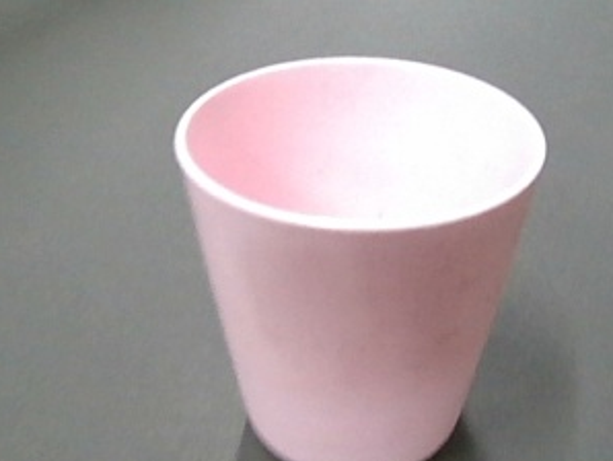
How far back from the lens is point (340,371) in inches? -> 6.4
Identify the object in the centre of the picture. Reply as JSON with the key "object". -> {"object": "cup"}
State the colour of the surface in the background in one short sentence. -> The background surface is grey.
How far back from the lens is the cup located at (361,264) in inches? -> 5.6
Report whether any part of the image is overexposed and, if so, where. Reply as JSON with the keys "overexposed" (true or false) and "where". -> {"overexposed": true, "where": "the right side of the cup's interior"}
